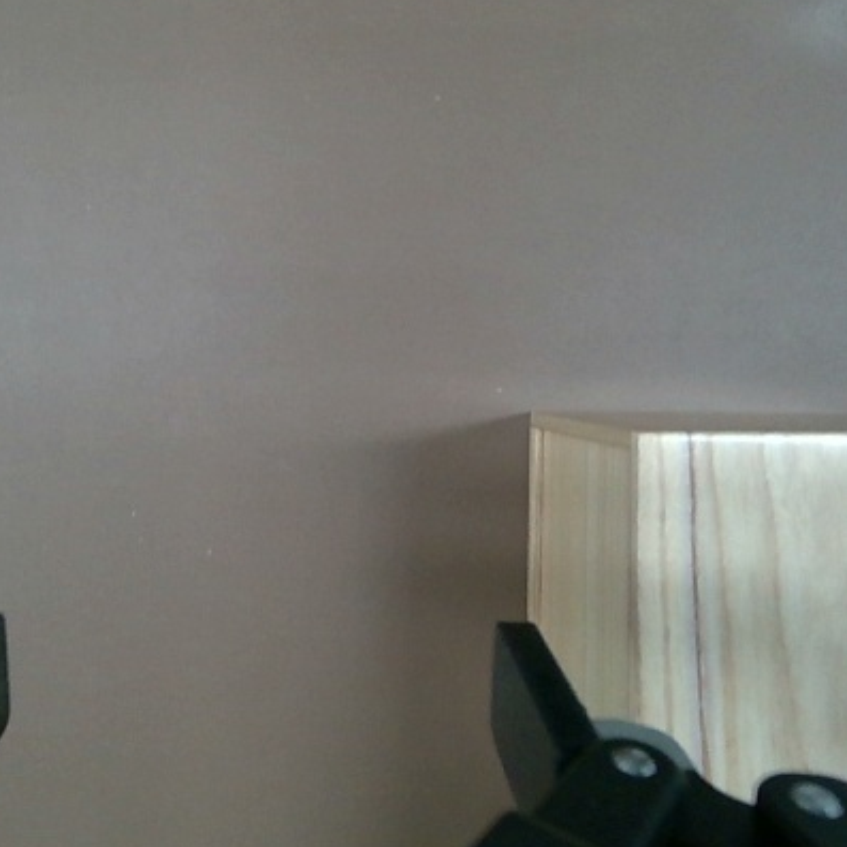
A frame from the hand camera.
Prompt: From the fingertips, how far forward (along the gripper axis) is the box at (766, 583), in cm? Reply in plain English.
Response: Looking down the gripper's axis, the fingertips are behind the box at (766, 583) by 26.4 cm.

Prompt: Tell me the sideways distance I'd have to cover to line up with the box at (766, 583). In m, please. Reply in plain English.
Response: Centering the tool tip on the box at (766, 583) calls for a sideways translation of 0.255 m right.

